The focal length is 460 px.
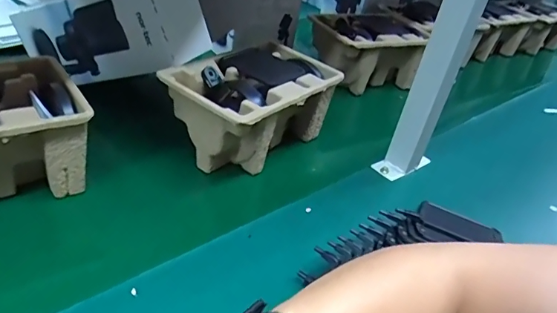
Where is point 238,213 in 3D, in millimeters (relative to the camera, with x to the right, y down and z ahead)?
(-51, 73, 586)

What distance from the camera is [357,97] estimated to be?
2.834 feet

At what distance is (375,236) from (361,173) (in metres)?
0.170

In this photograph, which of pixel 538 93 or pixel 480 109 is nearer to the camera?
pixel 538 93

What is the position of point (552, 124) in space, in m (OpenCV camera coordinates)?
(0.561, -0.065, 0.933)

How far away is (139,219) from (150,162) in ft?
0.238

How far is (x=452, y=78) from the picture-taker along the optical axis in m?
0.602

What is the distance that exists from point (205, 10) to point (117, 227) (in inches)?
18.80

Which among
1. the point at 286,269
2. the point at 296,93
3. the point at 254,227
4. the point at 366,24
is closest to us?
the point at 286,269

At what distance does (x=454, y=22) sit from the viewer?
1.817 feet

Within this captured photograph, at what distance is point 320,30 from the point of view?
82.0 cm

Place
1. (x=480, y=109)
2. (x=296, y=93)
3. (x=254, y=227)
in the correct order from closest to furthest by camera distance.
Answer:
(x=254, y=227) < (x=296, y=93) < (x=480, y=109)

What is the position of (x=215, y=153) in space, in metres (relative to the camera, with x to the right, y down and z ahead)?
(-0.077, -0.004, 0.555)

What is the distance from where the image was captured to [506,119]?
92.6 centimetres

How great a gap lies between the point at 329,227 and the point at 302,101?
165mm

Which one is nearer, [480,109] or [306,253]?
[306,253]

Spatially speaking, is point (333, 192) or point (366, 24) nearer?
point (333, 192)

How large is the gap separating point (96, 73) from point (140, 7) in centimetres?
12.9

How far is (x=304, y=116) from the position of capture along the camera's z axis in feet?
2.156

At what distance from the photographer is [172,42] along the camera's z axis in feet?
1.864

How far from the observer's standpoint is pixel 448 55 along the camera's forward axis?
1.930ft

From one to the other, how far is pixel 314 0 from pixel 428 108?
70.0 cm

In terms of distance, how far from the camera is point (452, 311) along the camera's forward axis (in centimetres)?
28.7
